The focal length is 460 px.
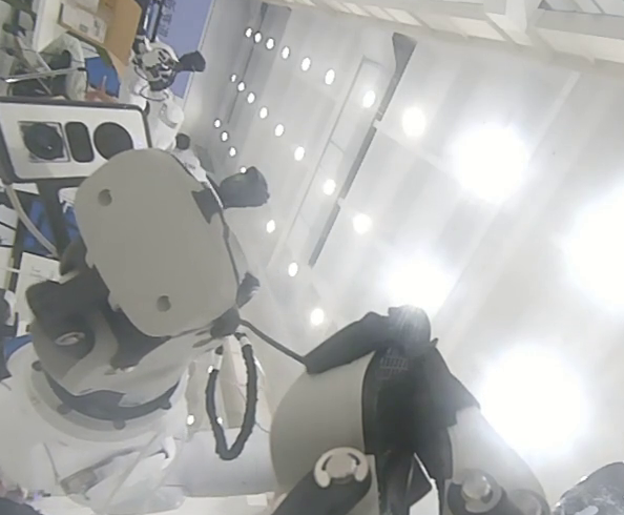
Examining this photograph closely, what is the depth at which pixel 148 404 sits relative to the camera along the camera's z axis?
0.260 metres

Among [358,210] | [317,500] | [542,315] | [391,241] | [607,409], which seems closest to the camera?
[317,500]

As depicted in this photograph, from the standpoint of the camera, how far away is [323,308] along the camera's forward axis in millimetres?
6371

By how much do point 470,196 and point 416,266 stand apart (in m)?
0.947

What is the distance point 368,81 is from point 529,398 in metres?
4.455

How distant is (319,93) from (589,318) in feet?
16.105

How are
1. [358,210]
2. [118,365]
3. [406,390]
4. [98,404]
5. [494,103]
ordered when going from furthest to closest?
[358,210] > [494,103] > [98,404] > [118,365] > [406,390]

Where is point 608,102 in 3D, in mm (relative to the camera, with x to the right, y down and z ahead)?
(2588, -1330, 4006)

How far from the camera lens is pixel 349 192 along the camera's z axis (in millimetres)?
6518

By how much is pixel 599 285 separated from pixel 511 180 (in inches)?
57.50

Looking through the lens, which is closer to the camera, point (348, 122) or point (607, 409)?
point (607, 409)

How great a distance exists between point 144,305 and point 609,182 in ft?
14.734

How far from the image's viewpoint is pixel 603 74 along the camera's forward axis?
4118 mm

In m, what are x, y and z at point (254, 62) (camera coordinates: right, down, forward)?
(-0.648, -2.643, 8.015)

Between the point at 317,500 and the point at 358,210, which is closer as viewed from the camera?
the point at 317,500

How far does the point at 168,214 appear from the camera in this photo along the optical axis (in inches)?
6.54

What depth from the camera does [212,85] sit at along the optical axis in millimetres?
7668

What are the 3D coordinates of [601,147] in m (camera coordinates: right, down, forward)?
(2.518, -0.949, 3.932)

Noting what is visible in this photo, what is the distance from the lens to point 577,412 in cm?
346.0

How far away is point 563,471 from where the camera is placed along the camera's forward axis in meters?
3.425

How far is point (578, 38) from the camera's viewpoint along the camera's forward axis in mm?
4187

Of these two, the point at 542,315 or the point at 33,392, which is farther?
the point at 542,315

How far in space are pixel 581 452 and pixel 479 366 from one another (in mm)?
1305
